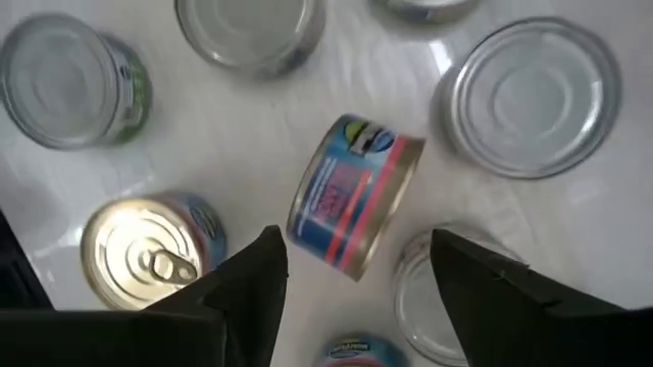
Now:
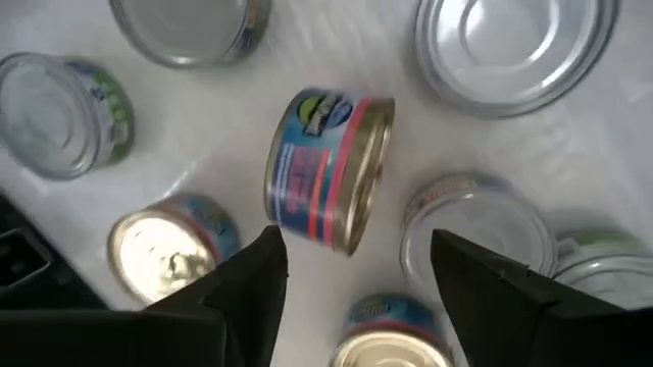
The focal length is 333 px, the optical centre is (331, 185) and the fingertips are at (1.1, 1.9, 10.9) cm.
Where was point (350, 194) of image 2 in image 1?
[381, 220]
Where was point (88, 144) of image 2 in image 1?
[98, 118]
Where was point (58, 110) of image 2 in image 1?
[75, 79]
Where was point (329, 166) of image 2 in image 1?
[367, 187]
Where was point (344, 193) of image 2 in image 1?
[375, 218]
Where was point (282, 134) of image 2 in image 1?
[325, 147]
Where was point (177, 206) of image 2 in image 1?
[175, 201]
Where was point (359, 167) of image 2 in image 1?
[395, 195]
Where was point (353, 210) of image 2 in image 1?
[378, 238]
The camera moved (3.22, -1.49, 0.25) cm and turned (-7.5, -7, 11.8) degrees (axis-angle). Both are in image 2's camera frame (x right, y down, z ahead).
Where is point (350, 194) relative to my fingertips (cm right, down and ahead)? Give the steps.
In image 1: (381, 220)
Lens distortion: small
Without the rotation = (381, 220) rotated by (7.5, 7, -11.8) degrees = (425, 161)
Parallax in x = 425 − 350 = 75 px
Pixels from centre = 425 − 331 = 94 px
Depth = (focal length × move right − pixels from centre × move ahead) ÷ parallax = (333 × 3.22 − 94 × 0.25) ÷ 75 = (1072.26 − 23.5) ÷ 75 = 1048.76 ÷ 75 = 14.0 cm
Right of the camera = (x − centre x) × depth ÷ focal length = (350 − 331) × 14.0 ÷ 333 = 0.8 cm
Down from the camera = (y − centre y) × depth ÷ focal length = (194 − 185) × 14.0 ÷ 333 = 0.4 cm
Offset = (right, down, depth) − fingertips = (0.8, 0.4, 14.0) − (1.1, 1.9, 10.9) = (-0.3, -1.5, 3.1) cm
Between the fingers? no
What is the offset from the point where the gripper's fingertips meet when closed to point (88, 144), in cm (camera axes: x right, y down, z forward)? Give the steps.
In image 1: (98, 118)
Lens distortion: small
Without the rotation = (98, 118) rotated by (7.5, 7, -11.8) degrees = (137, 122)
Parallax in x = 137 − 88 = 49 px
Pixels from centre = 137 − 331 = -194 px
Depth = (focal length × move right − pixels from centre × move ahead) ÷ parallax = (333 × 3.22 − (-194) × 0.25) ÷ 49 = (1072.26 − (-48.5)) ÷ 49 = 1120.76 ÷ 49 = 22.9 cm
Right of the camera ≈ -17.0 cm
Down from the camera ≈ -2.9 cm
Offset = (right, down, depth) − fingertips = (-17.0, -2.9, 22.9) − (1.1, 1.9, 10.9) = (-18.1, -4.8, 12.0) cm
Between the fingers? no
